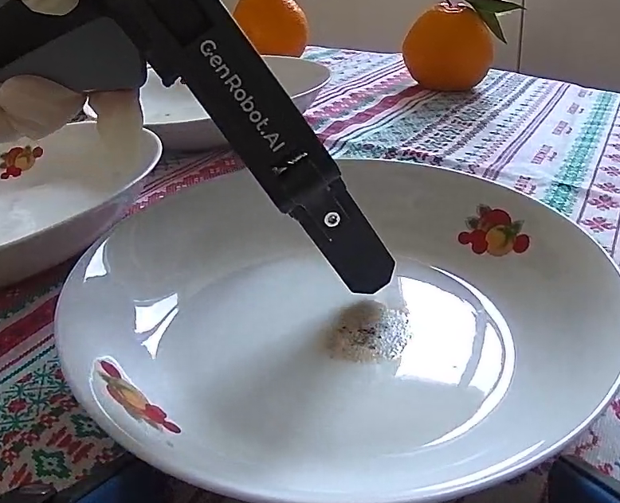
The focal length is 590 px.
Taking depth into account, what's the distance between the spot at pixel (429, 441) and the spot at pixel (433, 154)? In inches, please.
9.5 inches
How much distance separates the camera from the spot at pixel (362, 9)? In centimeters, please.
122.3 centimeters
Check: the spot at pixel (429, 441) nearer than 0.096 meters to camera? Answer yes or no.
no
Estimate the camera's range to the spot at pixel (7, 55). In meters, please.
0.162 meters
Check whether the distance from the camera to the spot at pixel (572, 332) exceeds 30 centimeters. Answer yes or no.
no
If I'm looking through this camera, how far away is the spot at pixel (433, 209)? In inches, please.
9.7 inches
